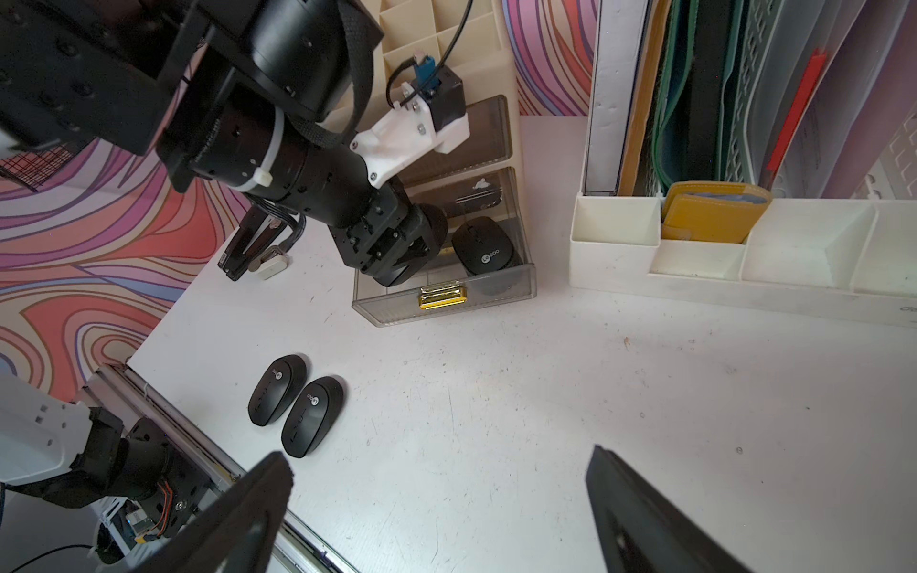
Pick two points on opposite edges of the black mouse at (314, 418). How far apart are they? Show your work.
Physical span ~ 5.9 cm
Edge pixels: (293, 404), (329, 428)
Span in the image = sqrt((329 - 293)**2 + (428 - 404)**2) = 43 px
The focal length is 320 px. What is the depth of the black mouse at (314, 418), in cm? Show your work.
Depth = focal length * physical span / span in the image = 320 * 5.9 / 43 = 43.9 cm
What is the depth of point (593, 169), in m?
0.454
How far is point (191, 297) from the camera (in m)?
0.654
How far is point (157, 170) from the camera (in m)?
0.627
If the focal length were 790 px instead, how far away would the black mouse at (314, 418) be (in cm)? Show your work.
Depth = focal length * physical span / span in the image = 790 * 5.9 / 43 = 108.4 cm
